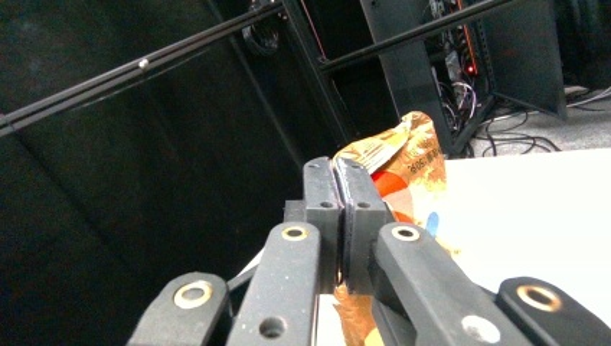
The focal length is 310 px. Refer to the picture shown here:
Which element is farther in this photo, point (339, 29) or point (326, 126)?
point (326, 126)

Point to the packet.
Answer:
(402, 163)

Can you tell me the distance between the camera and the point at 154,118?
99.8 cm

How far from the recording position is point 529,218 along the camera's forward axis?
311mm

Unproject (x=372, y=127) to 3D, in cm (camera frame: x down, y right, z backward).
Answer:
(-21.1, 31.5, -146.1)

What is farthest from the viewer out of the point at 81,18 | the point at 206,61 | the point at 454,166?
the point at 206,61

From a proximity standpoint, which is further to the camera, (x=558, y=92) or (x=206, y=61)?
(x=558, y=92)

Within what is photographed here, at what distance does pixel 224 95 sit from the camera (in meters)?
1.16

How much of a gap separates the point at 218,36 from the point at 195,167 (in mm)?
470

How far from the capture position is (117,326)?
912 millimetres

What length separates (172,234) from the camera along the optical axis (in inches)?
40.12

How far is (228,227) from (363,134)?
770mm

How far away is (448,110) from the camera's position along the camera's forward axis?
62.79 inches

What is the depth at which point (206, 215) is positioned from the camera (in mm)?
1095

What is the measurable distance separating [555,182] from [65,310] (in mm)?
1115

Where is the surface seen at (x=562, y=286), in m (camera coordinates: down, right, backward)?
(0.088, 0.201, -0.243)

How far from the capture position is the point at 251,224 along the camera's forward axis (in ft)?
3.95

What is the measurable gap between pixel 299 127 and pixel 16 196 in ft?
3.13
